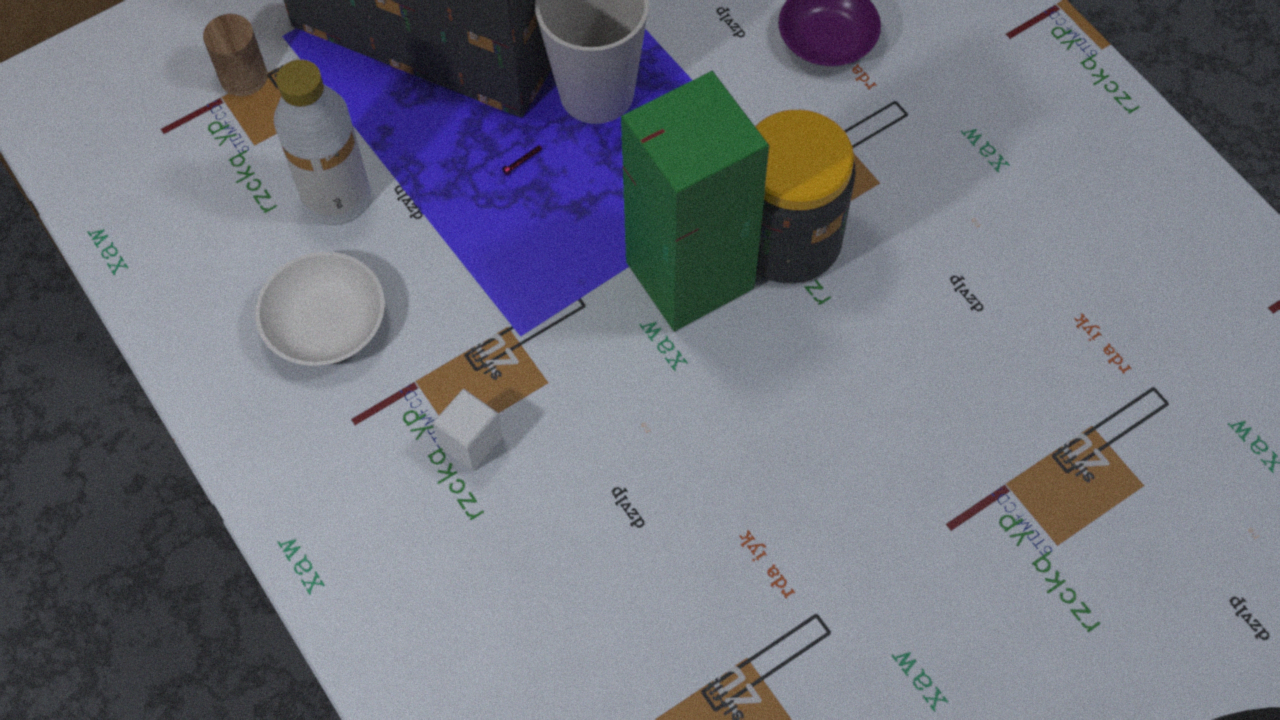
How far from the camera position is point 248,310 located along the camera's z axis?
1.229 metres

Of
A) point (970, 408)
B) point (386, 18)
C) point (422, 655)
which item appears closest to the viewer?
point (422, 655)

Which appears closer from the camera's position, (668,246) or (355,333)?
(668,246)

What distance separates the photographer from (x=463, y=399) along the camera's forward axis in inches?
45.18

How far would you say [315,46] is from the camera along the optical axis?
1.333 metres

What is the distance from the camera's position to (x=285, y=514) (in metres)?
1.157

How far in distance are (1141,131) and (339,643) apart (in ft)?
2.334

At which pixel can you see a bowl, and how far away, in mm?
(319, 308), 1224 mm

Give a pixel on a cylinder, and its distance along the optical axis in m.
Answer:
(235, 54), 1.267 m

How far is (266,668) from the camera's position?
6.653 ft

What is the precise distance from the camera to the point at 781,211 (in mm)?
1147

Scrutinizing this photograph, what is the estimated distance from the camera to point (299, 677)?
2.022 m

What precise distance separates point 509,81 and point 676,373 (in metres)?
0.259

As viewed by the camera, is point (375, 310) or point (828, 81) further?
point (828, 81)

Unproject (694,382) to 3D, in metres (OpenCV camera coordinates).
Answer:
(0.039, 0.016, 1.199)

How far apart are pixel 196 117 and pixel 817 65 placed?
19.16 inches

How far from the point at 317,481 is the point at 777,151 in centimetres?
39.2

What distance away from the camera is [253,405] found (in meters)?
1.194

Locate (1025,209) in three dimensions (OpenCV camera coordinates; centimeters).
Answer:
(29.0, -11.3, 126.1)
